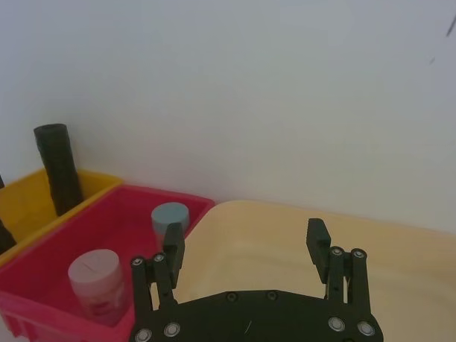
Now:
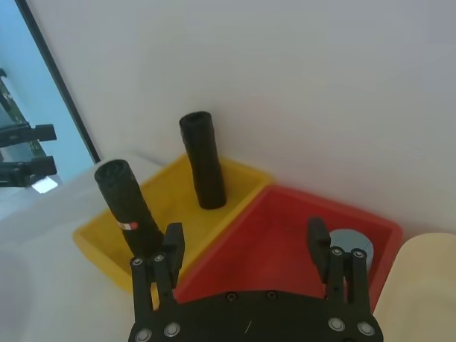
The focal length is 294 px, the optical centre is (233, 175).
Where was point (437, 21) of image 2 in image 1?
[205, 55]
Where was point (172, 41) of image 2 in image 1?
[30, 65]
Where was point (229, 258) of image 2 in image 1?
[76, 242]
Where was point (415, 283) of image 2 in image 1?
[229, 244]
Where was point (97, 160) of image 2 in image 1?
out of view
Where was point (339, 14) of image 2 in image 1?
[153, 49]
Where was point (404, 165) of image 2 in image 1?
[210, 154]
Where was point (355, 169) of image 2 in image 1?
[182, 163]
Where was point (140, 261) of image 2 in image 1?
on the gripper
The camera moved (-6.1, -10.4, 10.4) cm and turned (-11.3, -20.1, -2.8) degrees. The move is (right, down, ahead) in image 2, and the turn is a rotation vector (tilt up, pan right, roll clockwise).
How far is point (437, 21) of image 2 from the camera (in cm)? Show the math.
Match in image 1: (205, 55)
Lens distortion: small
With the camera's turn undone = (205, 55) rotated by (11.3, 20.1, 2.8) degrees = (322, -25)
Parallax in x = 322 - 437 = -115 px
Pixels from centre = 322 - 233 = 89 px
Depth = (focal length * move right - pixels from centre * move ahead) / parallax = (294 * (-6.1) - 89 * 10.4) / (-115) = (-1793.4 - 925.6) / (-115) = -2719 / (-115) = 23.6 cm
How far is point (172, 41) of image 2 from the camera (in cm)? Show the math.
Match in image 1: (30, 65)
Lens distortion: small
With the camera's turn undone = (30, 65) rotated by (11.3, 20.1, 2.8) degrees = (152, 10)
Parallax in y = 10 - 41 = -31 px
Pixels from centre = 10 - 175 = -165 px
Depth = (focal length * move down - pixels from centre * move ahead) / parallax = (294 * (-10.4) - (-165) * 10.4) / (-31) = (-3057.6 - (-1716)) / (-31) = -1341.6 / (-31) = 43.3 cm
